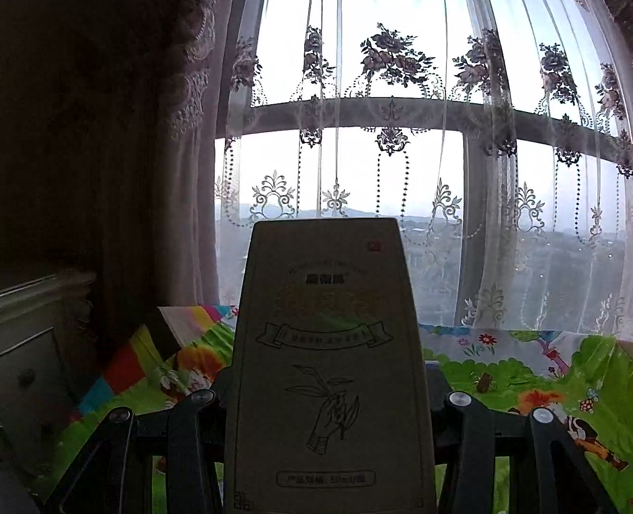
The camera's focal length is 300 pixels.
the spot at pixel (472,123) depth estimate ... 57.1 cm
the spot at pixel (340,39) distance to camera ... 59.5 cm
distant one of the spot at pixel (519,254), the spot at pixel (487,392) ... the spot at pixel (519,254)
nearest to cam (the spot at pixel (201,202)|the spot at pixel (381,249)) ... the spot at pixel (381,249)
